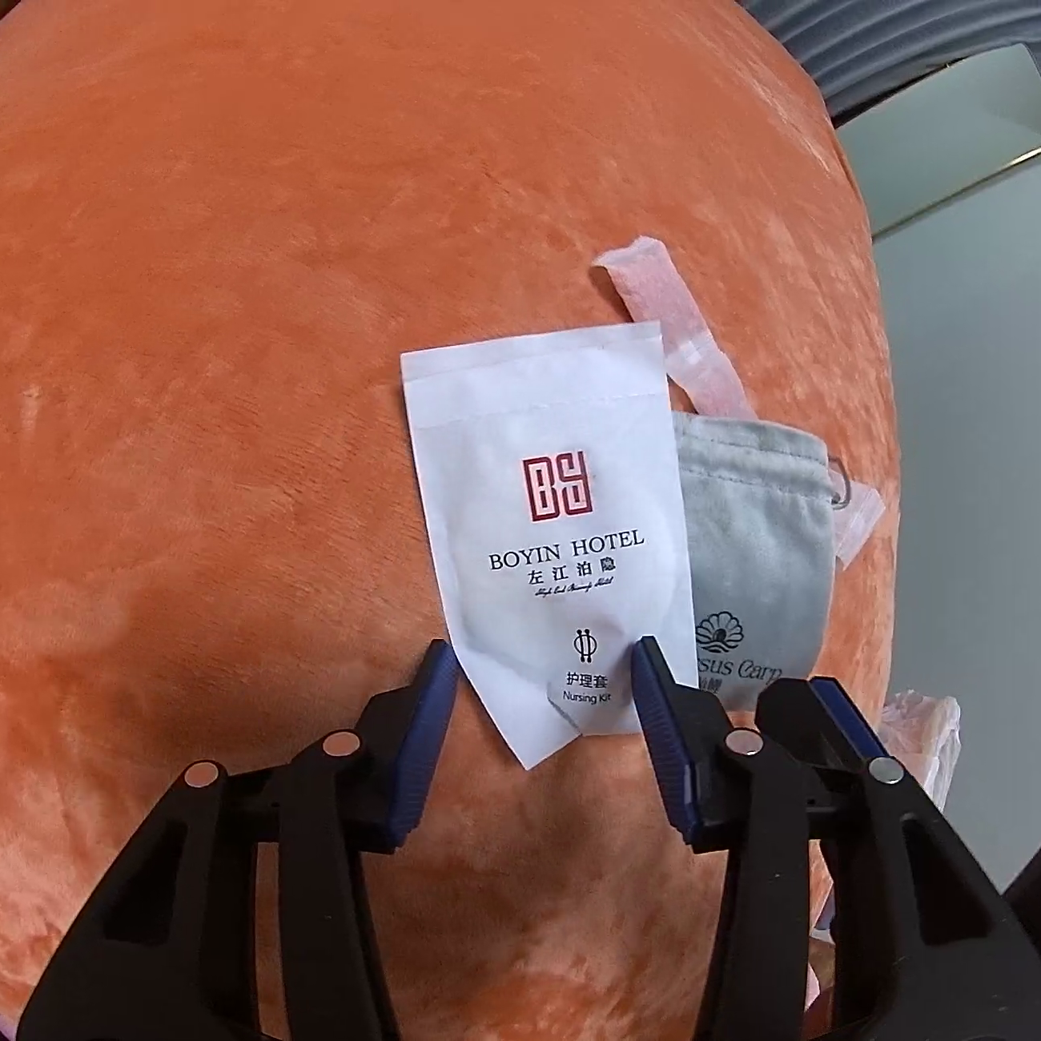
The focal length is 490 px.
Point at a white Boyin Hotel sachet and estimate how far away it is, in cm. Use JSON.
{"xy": [546, 449], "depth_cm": 11.9}
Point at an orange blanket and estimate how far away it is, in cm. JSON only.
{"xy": [181, 229], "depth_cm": 9.0}
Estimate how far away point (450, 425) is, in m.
0.118
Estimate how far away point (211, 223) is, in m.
0.095
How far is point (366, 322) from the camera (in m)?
0.119
